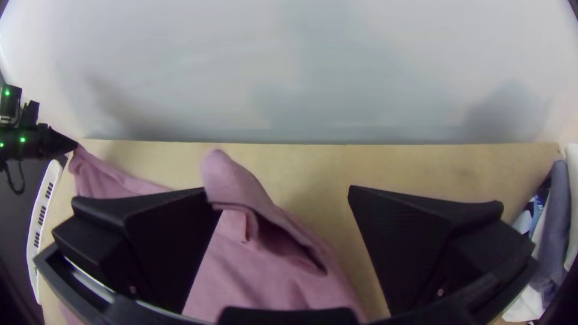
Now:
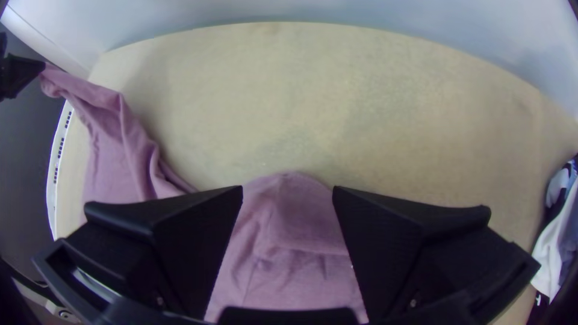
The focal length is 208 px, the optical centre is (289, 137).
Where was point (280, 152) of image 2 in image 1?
[223, 264]
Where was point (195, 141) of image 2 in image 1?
hidden
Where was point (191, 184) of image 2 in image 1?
hidden
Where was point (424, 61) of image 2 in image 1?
[347, 169]
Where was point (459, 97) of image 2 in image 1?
hidden
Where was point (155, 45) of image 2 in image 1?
[124, 150]
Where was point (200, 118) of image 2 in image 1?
hidden
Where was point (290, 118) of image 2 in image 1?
[229, 237]
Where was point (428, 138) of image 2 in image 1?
[350, 243]
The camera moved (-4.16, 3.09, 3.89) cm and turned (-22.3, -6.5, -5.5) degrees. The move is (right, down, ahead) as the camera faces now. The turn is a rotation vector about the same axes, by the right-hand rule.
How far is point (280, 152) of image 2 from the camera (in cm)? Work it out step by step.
Match in image 1: (223, 264)
Lens distortion: too large to triangulate
Depth by eye ≈ 15.9 cm
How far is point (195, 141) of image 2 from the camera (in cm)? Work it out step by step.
Match in image 1: hidden, so can't triangulate
Depth by eye ≈ 18.4 cm
